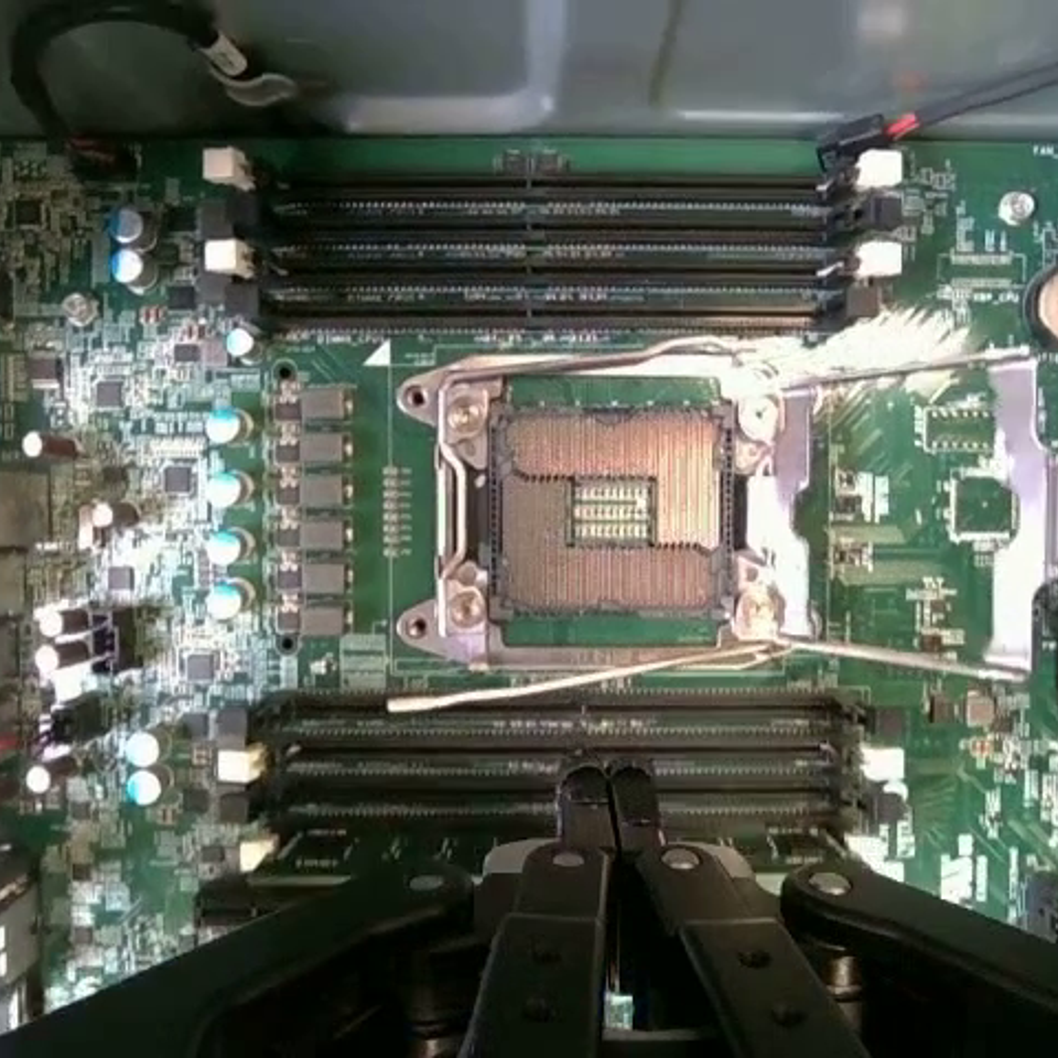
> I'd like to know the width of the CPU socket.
~3.3 in
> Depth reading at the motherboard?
~8.3 in
